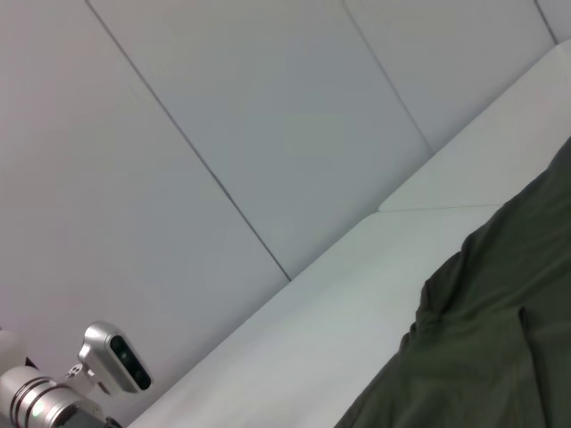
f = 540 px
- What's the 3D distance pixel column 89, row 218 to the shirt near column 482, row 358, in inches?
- ~24.4 in
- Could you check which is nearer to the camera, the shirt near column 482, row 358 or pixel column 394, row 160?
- the shirt near column 482, row 358
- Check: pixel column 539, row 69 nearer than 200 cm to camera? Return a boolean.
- true
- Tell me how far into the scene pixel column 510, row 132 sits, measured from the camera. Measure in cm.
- ~90.1 cm
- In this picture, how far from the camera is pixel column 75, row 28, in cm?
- ~82.5 cm
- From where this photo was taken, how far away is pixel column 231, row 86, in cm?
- ~92.3 cm
